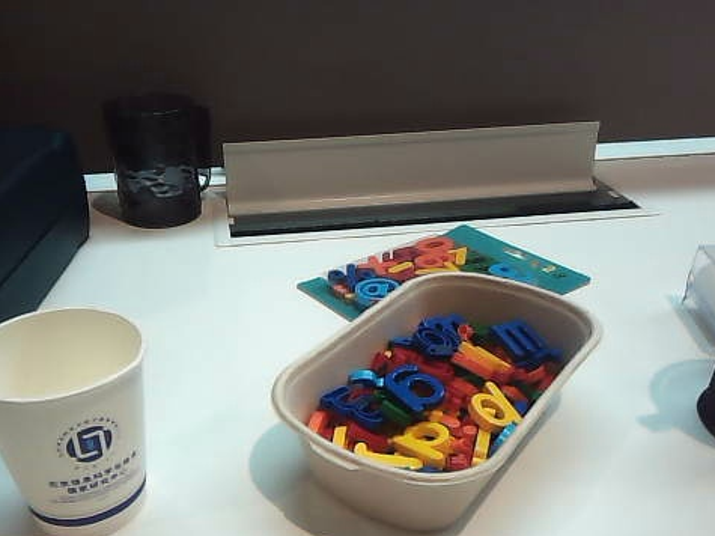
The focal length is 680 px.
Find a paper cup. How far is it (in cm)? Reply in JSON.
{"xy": [50, 380], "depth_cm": 31.8}
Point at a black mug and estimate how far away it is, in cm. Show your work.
Location: (157, 131)
Opposite edges: (153, 93), (174, 224)
Span in the image = sqrt((174 - 153)^2 + (224 - 93)^2) = 133 px
Actual span: about 11.7 cm
Distance = focal length * actual span / span in the image = 680 * 11.7 / 133 = 59.8 cm
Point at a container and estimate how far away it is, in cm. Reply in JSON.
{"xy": [401, 497], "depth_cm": 28.4}
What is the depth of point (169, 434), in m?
0.371
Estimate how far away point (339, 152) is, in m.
0.652
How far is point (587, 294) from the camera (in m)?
0.493
